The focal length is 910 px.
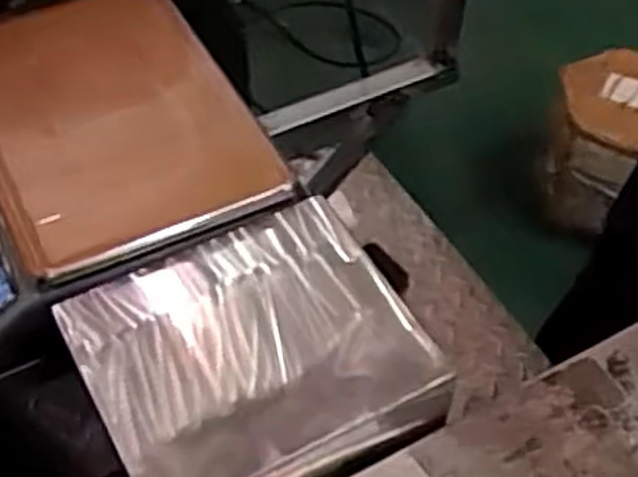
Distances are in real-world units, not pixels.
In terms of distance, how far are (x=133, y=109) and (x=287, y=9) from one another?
55.99 inches

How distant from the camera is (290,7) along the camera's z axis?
213.5 centimetres

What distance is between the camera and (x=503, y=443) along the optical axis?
26.90 inches

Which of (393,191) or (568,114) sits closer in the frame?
(393,191)

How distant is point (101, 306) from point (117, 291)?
20 mm

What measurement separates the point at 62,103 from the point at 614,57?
48.94 inches

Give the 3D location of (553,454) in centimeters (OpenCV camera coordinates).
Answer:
(17.6, 16.2, 68.1)

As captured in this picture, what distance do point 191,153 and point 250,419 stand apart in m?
0.244

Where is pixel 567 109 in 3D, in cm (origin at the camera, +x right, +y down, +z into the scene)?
(45.9, -23.8, 168.3)

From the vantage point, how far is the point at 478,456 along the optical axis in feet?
2.220

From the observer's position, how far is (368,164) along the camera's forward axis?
4.120 feet

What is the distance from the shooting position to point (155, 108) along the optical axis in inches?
30.54

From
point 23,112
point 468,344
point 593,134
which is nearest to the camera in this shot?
point 23,112

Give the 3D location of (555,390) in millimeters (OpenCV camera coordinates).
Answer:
(186, 120, 713)

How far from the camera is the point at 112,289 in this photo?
684 millimetres

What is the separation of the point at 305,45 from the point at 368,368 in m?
1.568

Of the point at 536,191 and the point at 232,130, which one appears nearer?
the point at 232,130

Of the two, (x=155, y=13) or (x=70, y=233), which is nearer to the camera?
(x=70, y=233)

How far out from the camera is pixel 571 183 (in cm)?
169.5

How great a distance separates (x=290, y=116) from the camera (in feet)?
3.077

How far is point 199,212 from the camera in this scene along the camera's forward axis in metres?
0.714

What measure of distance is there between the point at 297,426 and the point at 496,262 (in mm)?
1197

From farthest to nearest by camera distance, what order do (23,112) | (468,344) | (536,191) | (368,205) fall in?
(536,191), (368,205), (468,344), (23,112)
